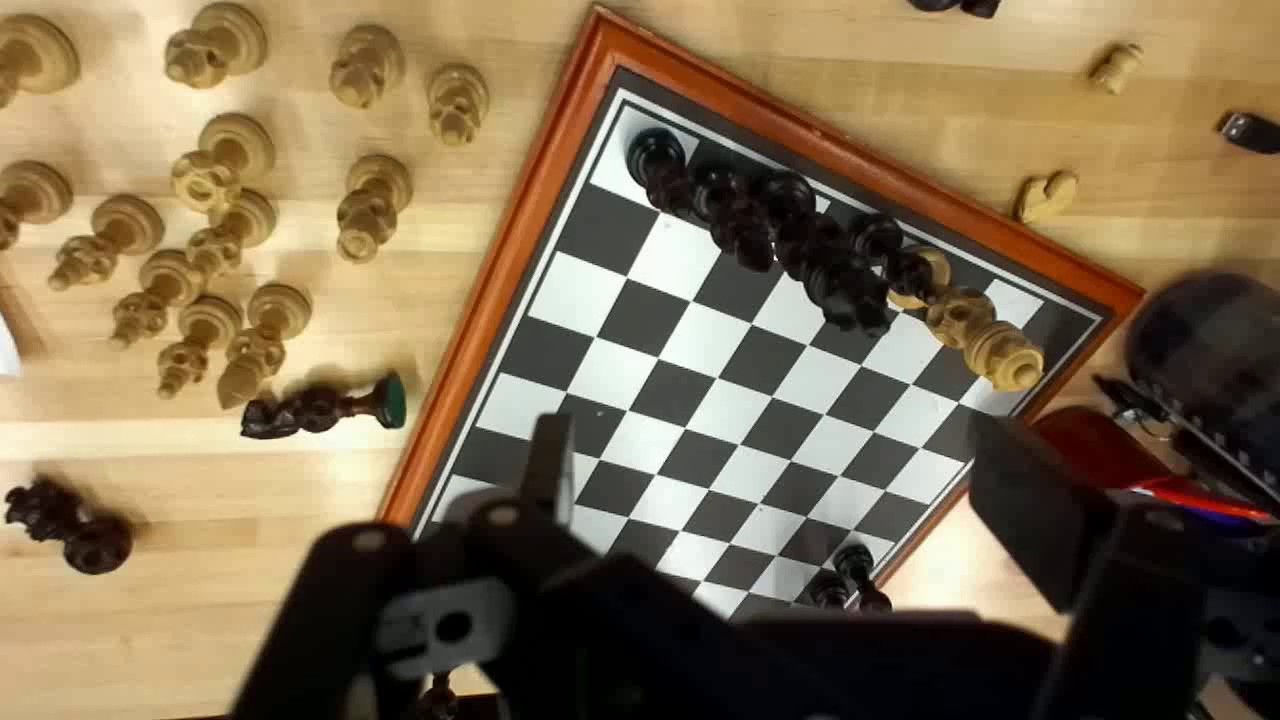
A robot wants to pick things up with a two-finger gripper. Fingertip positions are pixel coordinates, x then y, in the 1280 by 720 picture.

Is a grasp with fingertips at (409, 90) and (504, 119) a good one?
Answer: Yes

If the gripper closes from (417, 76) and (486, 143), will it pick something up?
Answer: Yes

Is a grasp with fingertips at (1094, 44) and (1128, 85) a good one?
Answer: Yes

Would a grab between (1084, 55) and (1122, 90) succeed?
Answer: Yes

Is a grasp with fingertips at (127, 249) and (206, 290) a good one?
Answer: No

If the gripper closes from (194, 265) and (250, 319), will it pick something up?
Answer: No

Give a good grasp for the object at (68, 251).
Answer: [[32, 263], [163, 237]]

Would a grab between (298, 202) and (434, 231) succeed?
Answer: Yes

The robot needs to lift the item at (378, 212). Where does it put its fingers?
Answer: [[348, 148], [383, 276]]

